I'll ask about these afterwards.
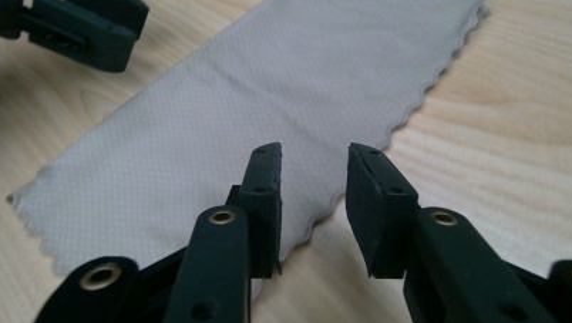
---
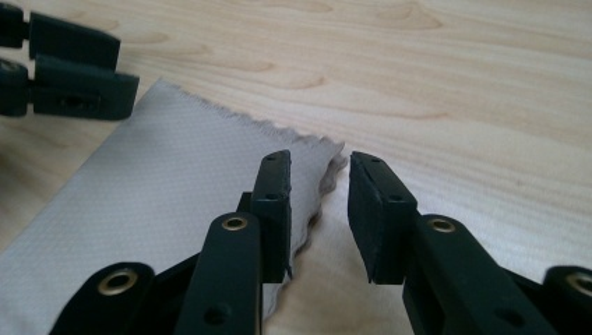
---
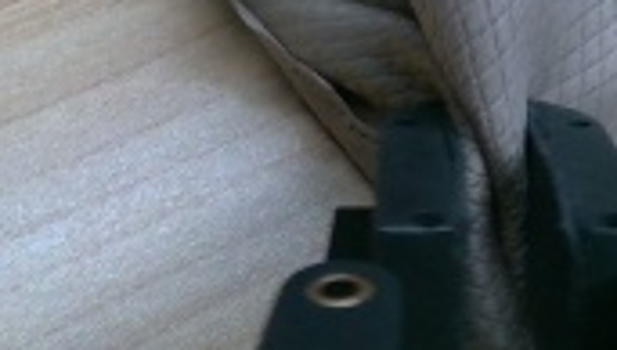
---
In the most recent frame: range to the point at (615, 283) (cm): 7.0
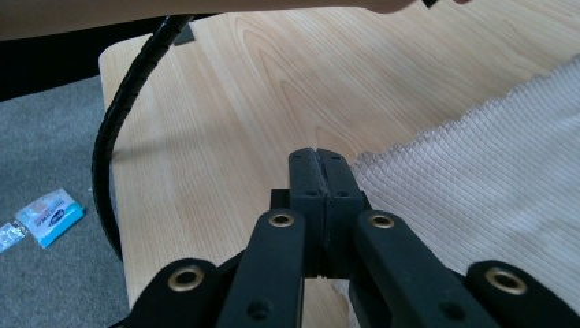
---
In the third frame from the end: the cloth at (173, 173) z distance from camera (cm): 15.4
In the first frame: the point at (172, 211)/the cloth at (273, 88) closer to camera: point at (172, 211)
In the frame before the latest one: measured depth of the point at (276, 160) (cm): 11.5
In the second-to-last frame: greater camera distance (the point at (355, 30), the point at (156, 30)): point at (156, 30)
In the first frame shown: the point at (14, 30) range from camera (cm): 16.4
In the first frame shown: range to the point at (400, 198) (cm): 7.0
